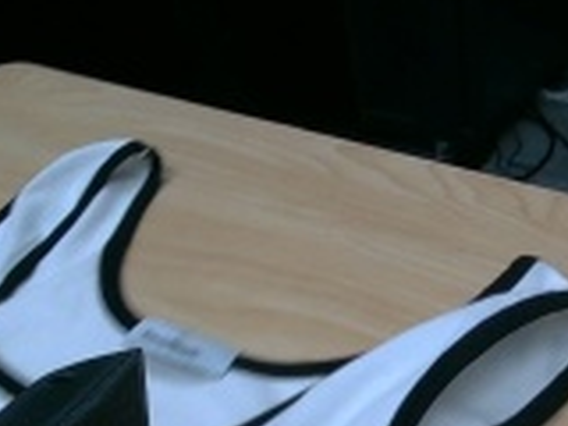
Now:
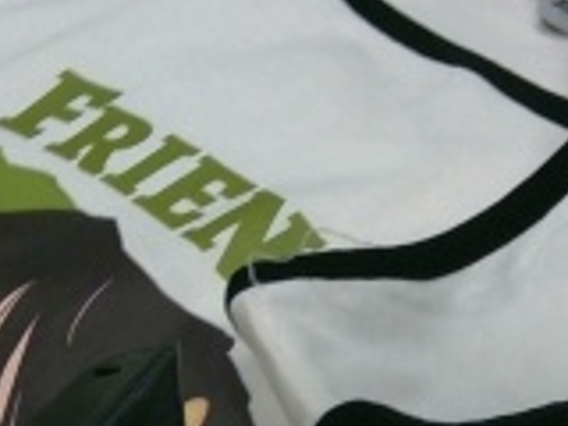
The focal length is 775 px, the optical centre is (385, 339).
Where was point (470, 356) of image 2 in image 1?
out of view
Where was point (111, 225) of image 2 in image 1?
out of view
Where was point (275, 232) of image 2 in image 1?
out of view
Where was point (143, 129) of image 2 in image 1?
out of view
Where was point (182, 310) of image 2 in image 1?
out of view
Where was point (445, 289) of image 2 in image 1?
out of view
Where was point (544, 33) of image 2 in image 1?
hidden
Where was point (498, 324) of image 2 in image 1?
out of view
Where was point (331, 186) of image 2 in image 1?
out of view
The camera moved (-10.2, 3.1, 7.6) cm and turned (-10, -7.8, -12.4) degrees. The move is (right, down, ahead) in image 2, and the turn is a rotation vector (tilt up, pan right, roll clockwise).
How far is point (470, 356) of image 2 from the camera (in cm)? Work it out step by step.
Same point in image 1: out of view, so can't triangulate
Estimated depth: about 14.4 cm
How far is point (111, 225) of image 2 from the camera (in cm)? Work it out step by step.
Same point in image 1: out of view, so can't triangulate
Estimated depth: about 18.4 cm
